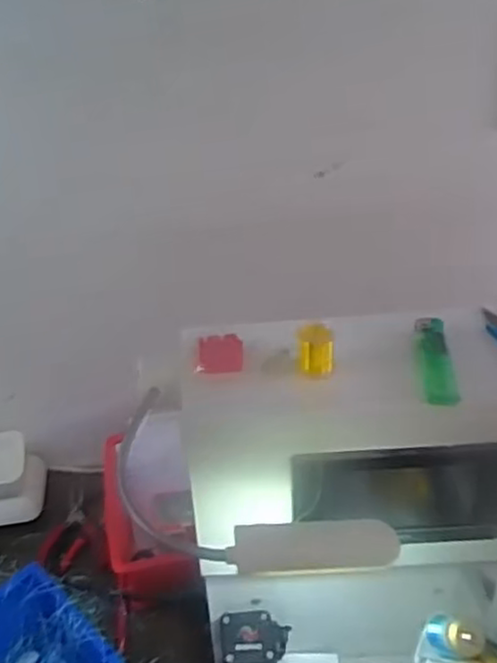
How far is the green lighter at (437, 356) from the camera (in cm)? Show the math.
Edge pixels: (427, 317), (443, 405)
Physical span ≈ 5.8 cm
Span in the image = sqrt((443 - 427)^2 + (405 - 317)^2) = 89 px
Focal length ≈ 680 px
Distance = focal length * physical span / span in the image = 680 * 5.8 / 89 = 44.3 cm
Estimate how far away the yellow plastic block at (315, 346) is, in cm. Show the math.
Edge pixels: (314, 322), (316, 377)
Physical span ≈ 3.6 cm
Span in the image = sqrt((316 - 314)^2 + (377 - 322)^2) = 55 px
Distance = focal length * physical span / span in the image = 680 * 3.6 / 55 = 44.5 cm
